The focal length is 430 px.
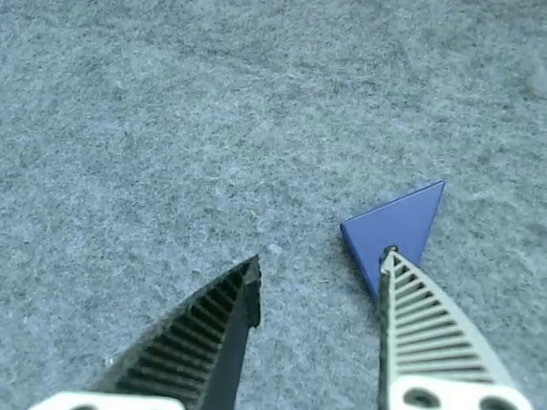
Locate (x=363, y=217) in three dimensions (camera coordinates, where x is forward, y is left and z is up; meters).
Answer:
(0.174, -0.036, -0.005)

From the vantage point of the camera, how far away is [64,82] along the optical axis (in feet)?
0.74

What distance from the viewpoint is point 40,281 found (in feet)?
0.63

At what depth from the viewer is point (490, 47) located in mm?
204

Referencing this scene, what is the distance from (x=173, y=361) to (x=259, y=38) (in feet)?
0.58

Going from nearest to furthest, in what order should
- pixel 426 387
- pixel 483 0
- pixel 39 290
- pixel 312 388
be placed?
pixel 426 387
pixel 312 388
pixel 39 290
pixel 483 0

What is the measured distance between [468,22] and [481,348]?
179 mm

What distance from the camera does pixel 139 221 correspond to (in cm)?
19.6

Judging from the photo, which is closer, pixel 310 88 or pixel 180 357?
pixel 180 357

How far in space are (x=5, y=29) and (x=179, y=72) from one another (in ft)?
0.36

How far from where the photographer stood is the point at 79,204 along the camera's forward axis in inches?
7.94

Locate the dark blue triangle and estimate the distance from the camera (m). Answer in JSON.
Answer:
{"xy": [394, 227], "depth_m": 0.172}

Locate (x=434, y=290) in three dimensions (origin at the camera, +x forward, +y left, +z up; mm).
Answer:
(104, -39, -21)

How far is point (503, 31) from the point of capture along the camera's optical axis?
8.12 inches

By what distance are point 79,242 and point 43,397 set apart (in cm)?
6.4

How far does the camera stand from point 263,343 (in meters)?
0.17

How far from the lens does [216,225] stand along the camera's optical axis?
0.626 feet

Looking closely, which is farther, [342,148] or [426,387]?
[342,148]
